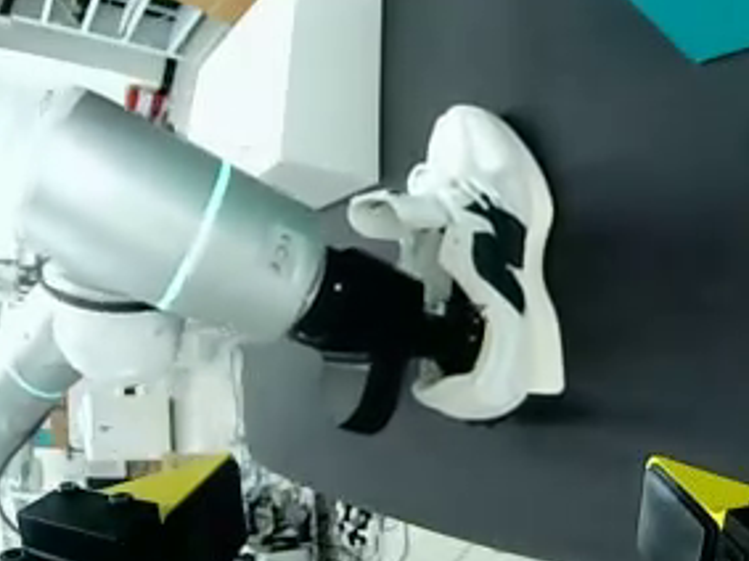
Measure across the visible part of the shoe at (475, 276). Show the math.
Real size ≈ 24.3 cm
Edge pixels: (429, 150), (522, 401)
Apparent size = √((522 - 429)² + (401 - 150)²) = 268 px
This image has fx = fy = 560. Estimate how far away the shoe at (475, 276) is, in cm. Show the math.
Distance = focal length · real size / apparent size = 560 · 24.3 / 268 = 50.8 cm
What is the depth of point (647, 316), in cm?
41.5
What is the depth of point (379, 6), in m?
0.731
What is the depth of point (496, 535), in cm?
49.5
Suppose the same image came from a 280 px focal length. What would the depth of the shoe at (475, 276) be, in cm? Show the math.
Distance = focal length · real size / apparent size = 280 · 24.3 / 268 = 25.4 cm
